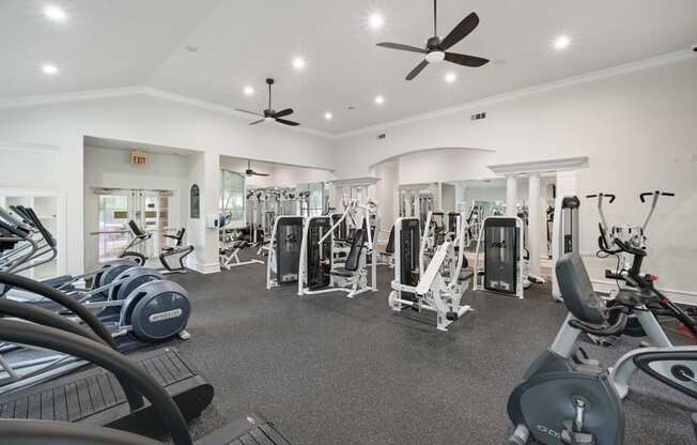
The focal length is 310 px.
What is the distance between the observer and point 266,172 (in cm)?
1348

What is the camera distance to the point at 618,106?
17.0 ft

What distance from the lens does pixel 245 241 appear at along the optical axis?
27.5 ft

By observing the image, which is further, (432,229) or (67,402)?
(432,229)

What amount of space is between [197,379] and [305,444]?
0.86 m

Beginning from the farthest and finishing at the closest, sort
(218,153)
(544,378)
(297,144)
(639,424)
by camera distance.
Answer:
(297,144) > (218,153) > (639,424) > (544,378)

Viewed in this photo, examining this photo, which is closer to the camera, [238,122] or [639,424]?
[639,424]

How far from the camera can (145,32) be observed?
382 centimetres

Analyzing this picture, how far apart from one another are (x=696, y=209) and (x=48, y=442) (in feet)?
23.1

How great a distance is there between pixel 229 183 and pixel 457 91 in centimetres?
735

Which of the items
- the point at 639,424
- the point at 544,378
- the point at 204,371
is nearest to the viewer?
the point at 544,378

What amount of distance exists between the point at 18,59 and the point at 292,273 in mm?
4683

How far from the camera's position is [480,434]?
6.35ft

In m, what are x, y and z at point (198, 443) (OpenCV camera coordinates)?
(-0.74, 1.09, 1.51)

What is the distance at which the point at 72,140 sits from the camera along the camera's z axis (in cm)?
521

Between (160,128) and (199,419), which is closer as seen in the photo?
(199,419)

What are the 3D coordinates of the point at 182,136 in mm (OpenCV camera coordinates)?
(-3516, -1820, 6492)

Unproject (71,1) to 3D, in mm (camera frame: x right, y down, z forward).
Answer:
(-2632, -2094, 2912)

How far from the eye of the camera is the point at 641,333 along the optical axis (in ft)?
8.34

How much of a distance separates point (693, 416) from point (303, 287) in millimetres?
4743

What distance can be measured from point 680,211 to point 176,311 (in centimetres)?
714

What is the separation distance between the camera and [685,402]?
7.39 ft

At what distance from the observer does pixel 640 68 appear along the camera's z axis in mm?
4980
